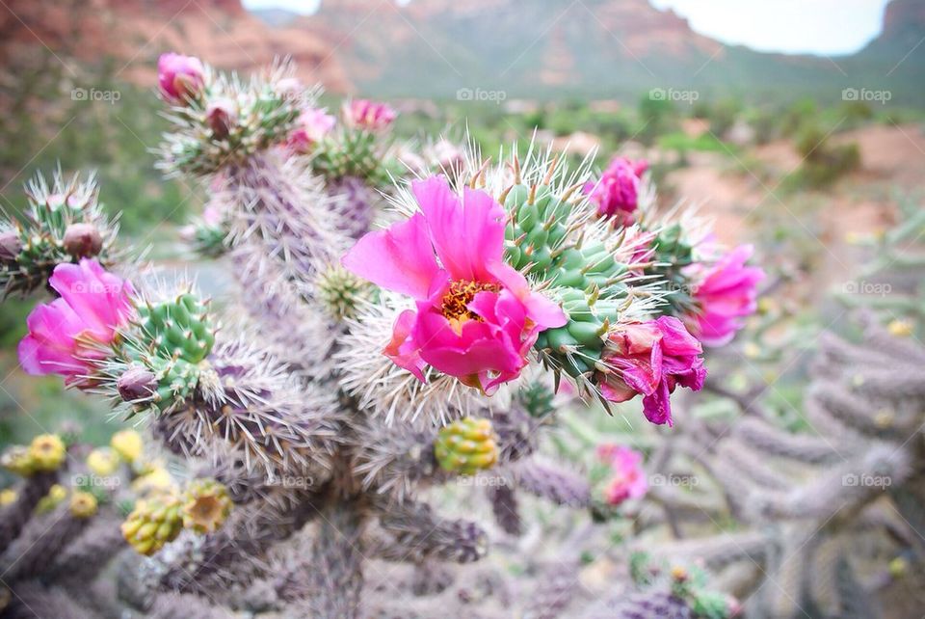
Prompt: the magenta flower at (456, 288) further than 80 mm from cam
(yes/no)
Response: Yes

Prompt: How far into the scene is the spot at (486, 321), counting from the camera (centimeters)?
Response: 17.2

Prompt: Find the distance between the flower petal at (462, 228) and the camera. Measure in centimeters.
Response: 18.4

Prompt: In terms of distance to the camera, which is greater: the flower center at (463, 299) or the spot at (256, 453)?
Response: spot at (256, 453)

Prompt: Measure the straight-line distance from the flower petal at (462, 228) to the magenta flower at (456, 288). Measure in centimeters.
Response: 2.0

